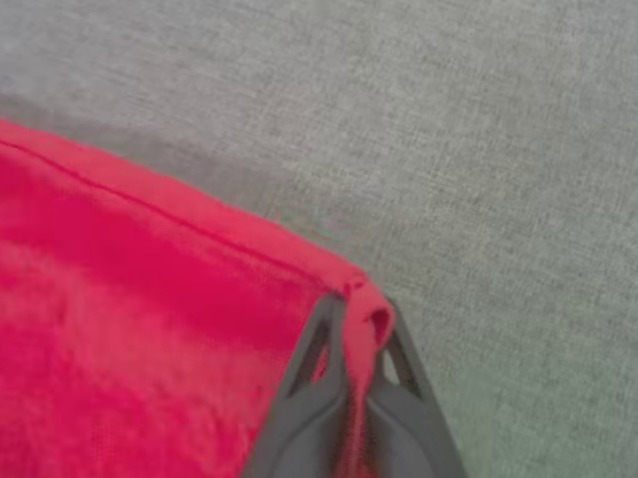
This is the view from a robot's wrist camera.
Query: Verify: the point at (129, 53) has smaller depth from the camera than the point at (83, 408). (Y/N)
Result: N
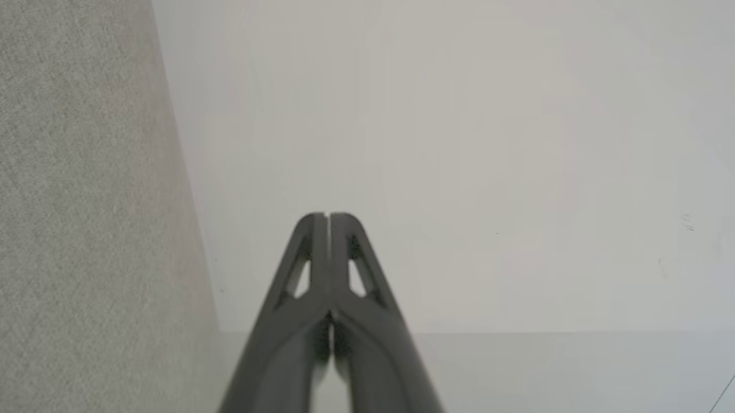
Query: Verify: the point at (161, 408) has smaller depth from the camera than the point at (66, 229). (Y/N)
Result: N
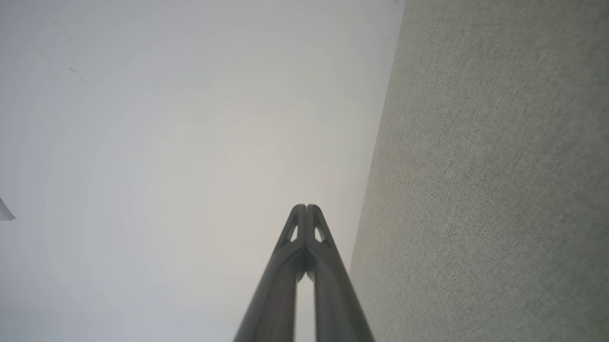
Query: Verify: the point at (554, 92) has smaller depth from the camera than the pale wall at (167, 142). (Y/N)
Result: Y
